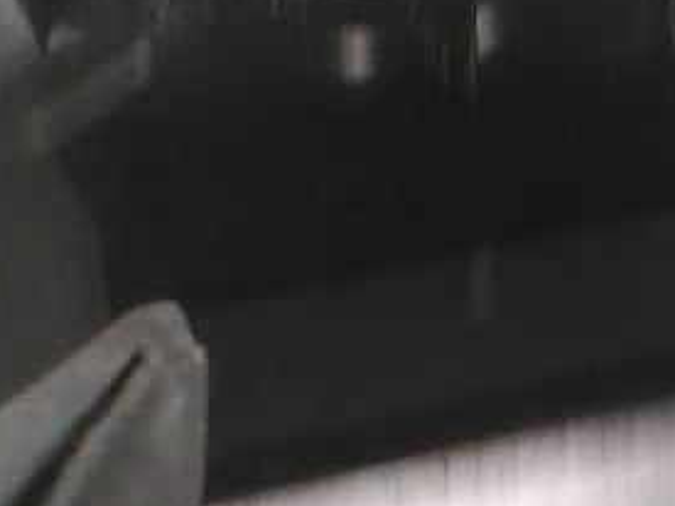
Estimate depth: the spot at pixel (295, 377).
30.6 cm.

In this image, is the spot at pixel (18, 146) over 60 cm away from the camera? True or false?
False.

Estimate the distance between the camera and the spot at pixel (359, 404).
30.2 cm.

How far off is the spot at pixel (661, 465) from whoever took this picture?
29.1 cm.

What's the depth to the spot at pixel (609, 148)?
32.2 cm.

